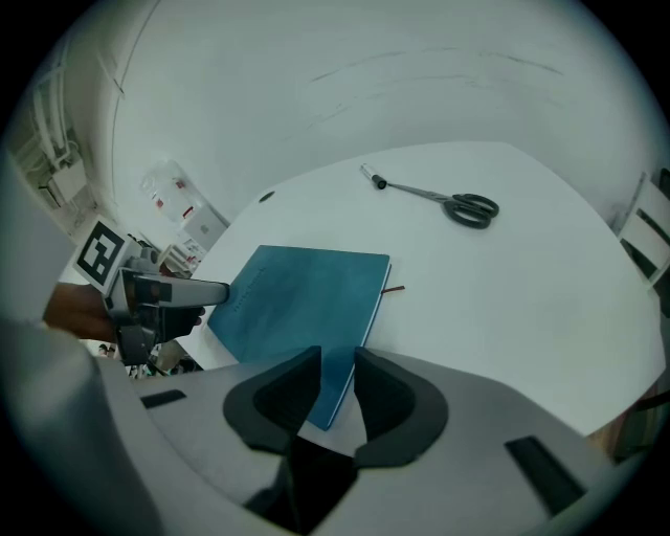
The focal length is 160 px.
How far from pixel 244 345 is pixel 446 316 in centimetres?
19.4

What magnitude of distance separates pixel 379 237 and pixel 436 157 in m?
0.287

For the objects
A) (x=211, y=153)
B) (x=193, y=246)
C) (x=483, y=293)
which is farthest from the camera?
(x=193, y=246)

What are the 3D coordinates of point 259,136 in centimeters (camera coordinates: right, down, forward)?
(-37.0, -63.1, 58.9)

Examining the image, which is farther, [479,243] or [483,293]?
[479,243]

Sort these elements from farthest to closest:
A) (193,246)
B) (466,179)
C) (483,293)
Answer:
(193,246) → (466,179) → (483,293)

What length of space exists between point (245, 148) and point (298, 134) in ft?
1.051

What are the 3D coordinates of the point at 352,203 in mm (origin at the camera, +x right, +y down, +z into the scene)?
(28, -111, 263)

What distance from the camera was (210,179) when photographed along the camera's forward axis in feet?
2.719

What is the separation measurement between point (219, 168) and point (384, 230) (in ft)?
3.675

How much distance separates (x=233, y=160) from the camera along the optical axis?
27.76 inches

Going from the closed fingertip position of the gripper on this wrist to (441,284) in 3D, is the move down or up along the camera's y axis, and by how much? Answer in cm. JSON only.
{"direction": "up", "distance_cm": 3.8}

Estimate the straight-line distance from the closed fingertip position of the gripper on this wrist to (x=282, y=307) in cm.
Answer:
7.0

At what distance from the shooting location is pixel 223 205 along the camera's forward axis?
1.003 meters

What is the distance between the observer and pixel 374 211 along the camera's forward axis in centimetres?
22.6

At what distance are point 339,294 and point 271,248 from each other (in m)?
0.142

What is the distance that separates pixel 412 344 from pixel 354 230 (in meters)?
0.158

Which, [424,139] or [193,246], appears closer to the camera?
[424,139]

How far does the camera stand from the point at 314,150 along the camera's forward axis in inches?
24.01

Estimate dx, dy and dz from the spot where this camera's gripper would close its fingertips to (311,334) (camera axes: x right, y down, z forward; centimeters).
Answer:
(-1.5, 0.6, 2.6)

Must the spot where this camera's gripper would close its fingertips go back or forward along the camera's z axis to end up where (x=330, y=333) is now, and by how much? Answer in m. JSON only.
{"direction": "forward", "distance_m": 0.023}

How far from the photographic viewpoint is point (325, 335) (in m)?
0.130

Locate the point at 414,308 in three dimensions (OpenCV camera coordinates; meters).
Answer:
(0.066, 0.035, 0.125)

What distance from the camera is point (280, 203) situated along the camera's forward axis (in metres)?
0.405

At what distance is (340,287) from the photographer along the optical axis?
0.146 metres

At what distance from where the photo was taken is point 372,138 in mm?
523

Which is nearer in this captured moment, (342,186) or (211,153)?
(342,186)
